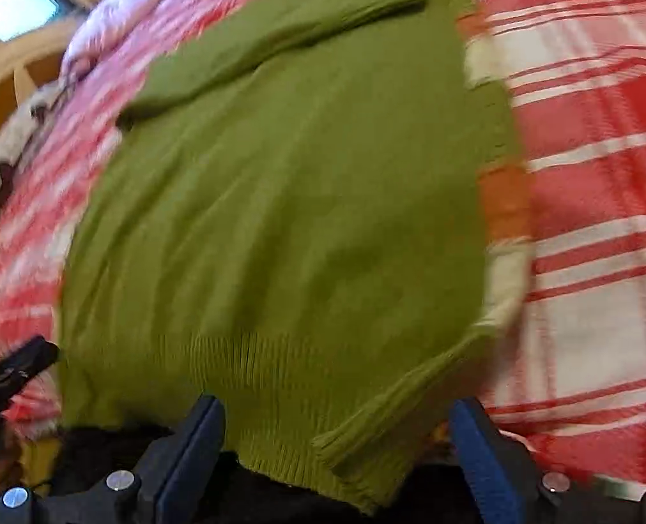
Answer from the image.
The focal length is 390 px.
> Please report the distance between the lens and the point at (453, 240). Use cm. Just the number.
14.8
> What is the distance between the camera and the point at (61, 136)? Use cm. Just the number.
82.1
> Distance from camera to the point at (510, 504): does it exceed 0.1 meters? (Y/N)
N
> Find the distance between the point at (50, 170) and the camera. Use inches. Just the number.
26.9
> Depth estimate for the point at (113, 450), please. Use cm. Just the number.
24.6
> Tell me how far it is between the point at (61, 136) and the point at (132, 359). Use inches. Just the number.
35.3
